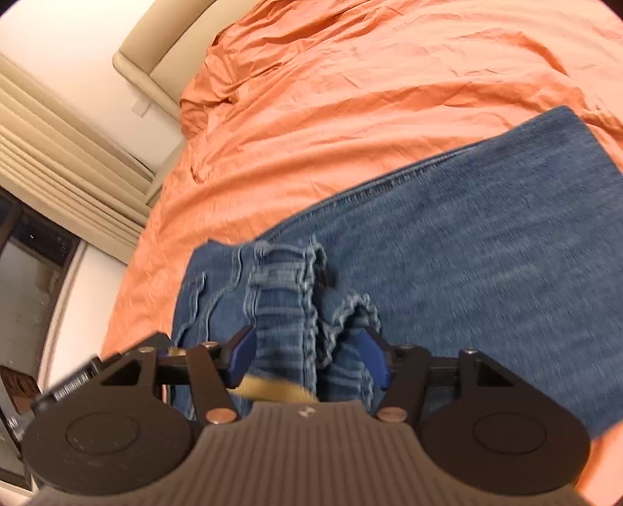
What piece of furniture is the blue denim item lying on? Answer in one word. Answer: Bed
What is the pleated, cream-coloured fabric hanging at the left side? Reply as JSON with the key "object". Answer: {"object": "curtain"}
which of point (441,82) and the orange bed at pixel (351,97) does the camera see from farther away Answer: the orange bed at pixel (351,97)
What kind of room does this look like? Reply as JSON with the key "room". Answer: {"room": "bedroom"}
